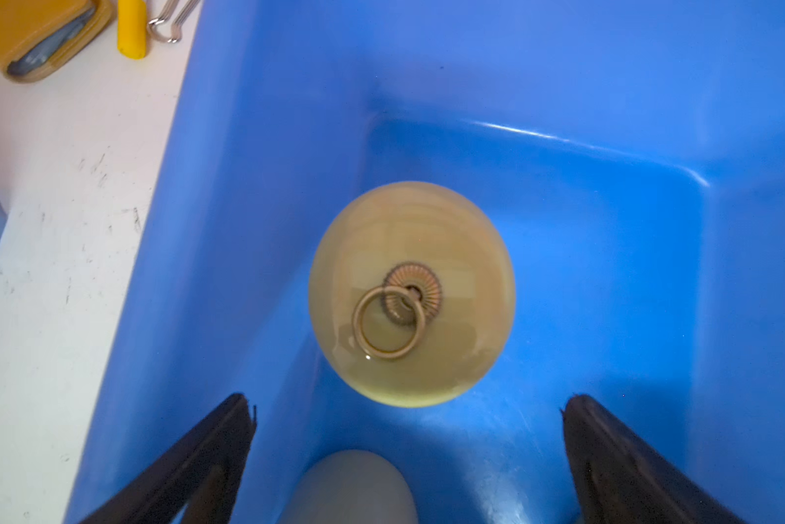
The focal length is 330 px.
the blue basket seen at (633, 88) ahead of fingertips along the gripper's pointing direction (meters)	0.127
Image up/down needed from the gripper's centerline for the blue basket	up
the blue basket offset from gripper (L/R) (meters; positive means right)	+0.121
